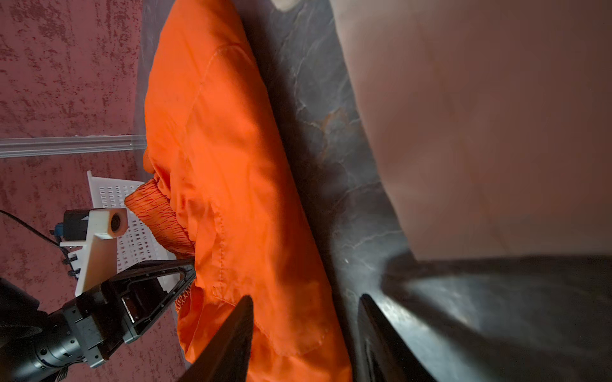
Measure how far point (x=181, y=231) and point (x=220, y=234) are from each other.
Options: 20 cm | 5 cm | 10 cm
10 cm
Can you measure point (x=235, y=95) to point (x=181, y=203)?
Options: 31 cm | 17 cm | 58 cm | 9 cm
17 cm
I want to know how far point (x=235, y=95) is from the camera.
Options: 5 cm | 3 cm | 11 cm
11 cm
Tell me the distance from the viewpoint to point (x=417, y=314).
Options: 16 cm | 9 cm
9 cm
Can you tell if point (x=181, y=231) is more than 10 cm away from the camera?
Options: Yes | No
Yes
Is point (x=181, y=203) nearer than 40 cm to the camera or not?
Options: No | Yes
Yes
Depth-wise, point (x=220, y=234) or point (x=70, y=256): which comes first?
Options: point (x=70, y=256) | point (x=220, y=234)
point (x=220, y=234)
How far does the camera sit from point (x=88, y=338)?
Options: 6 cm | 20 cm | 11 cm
20 cm
